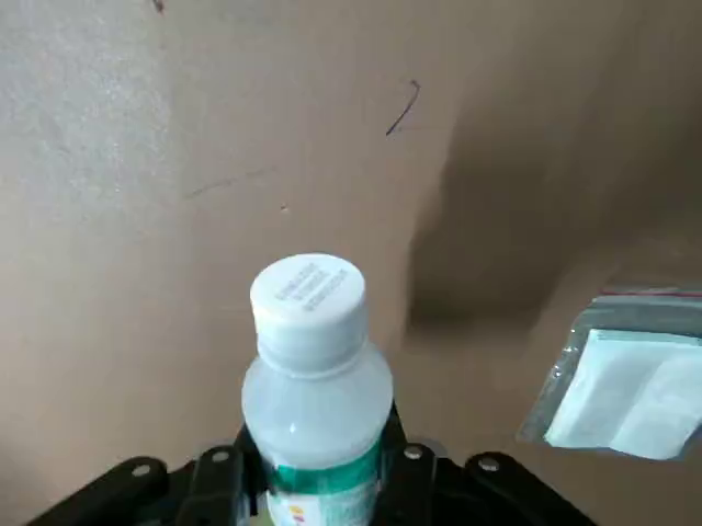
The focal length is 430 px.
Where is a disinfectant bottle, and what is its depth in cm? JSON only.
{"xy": [318, 384], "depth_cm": 10.4}
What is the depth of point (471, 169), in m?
0.156
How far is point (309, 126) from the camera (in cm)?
15.3
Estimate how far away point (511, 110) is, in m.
0.142
